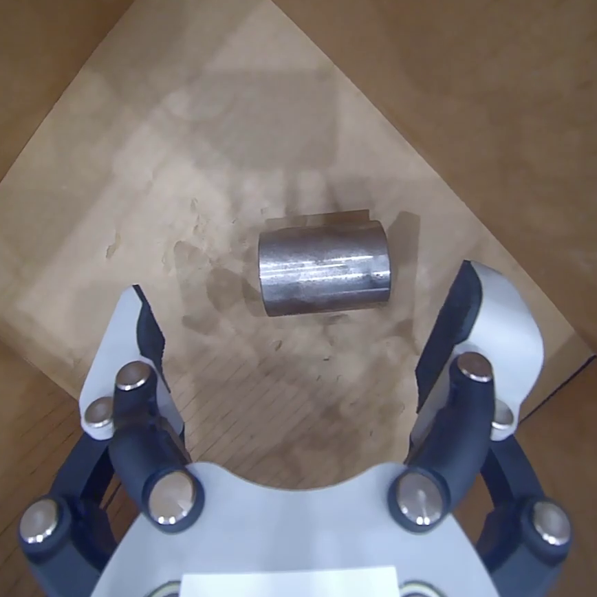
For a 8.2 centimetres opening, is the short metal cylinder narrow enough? yes
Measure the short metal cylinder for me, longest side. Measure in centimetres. 5.1 centimetres
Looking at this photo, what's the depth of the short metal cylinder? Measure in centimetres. 13.0 centimetres
